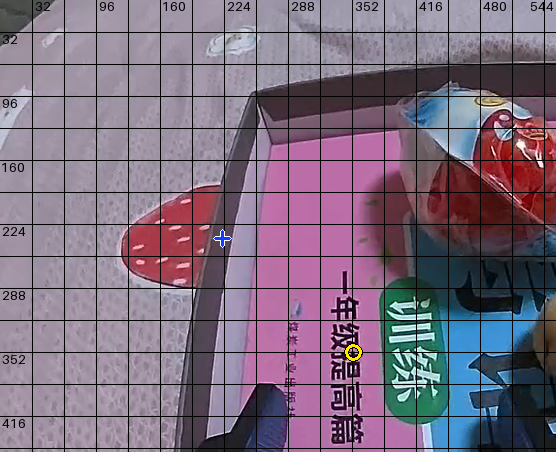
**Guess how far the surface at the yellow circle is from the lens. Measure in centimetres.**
Around 14.6cm

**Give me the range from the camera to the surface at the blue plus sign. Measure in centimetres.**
Around 16.2cm

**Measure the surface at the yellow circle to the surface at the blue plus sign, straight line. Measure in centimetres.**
Around 5.9cm

